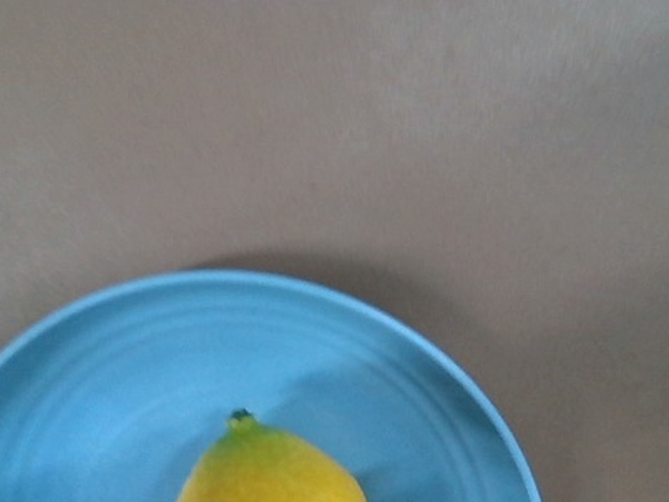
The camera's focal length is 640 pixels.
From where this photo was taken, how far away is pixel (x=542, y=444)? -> Estimated at 20.8cm.
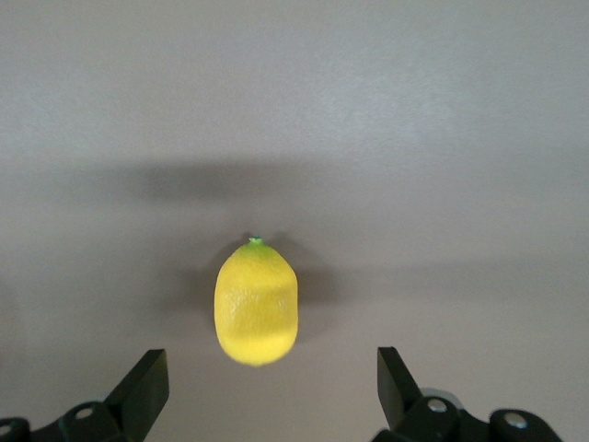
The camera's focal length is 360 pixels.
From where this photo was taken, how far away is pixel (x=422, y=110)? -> Estimated at 25.2cm.
